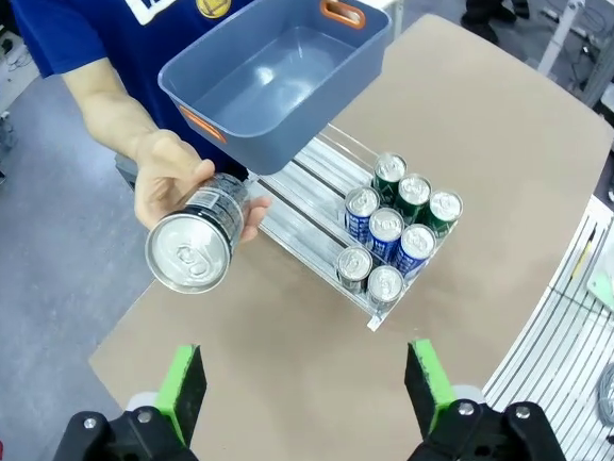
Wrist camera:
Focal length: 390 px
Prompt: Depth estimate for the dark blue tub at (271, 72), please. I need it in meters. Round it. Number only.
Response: 0.55

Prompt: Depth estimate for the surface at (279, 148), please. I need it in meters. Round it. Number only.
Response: 0.43

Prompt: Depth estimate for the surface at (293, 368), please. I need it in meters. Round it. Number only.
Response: 0.63

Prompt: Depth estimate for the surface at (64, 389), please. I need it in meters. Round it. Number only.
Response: 1.49

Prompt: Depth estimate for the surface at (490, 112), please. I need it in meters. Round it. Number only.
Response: 0.76

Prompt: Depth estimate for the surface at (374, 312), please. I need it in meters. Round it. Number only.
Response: 0.64

